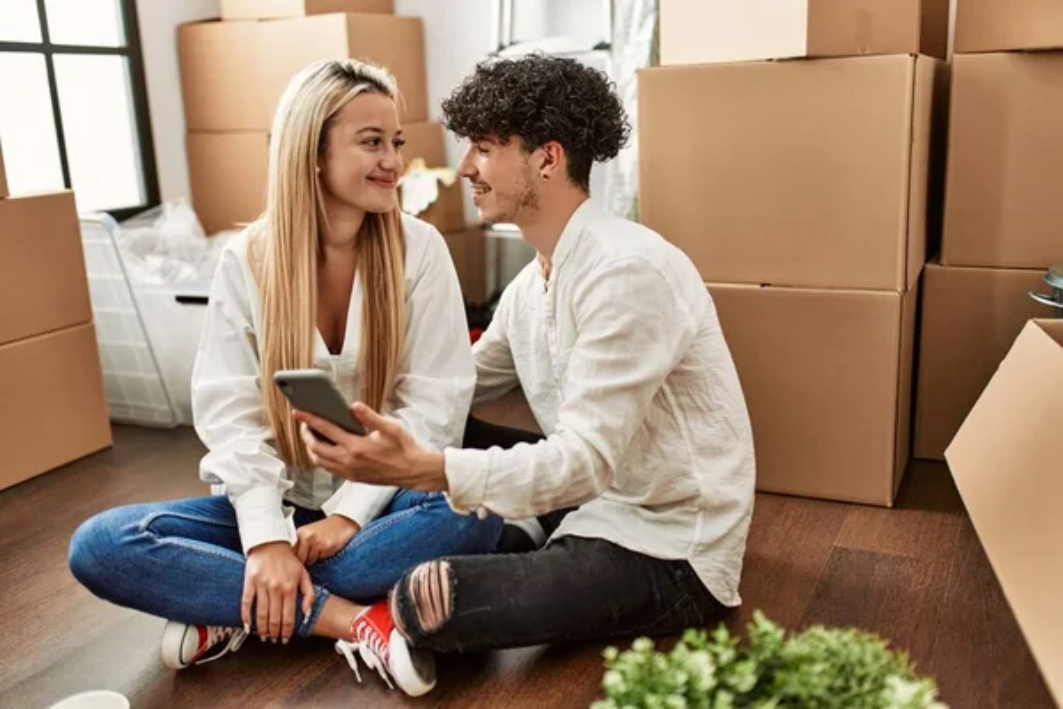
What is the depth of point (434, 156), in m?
3.38
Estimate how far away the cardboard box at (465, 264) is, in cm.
345.1
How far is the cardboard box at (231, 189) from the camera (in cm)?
334.6
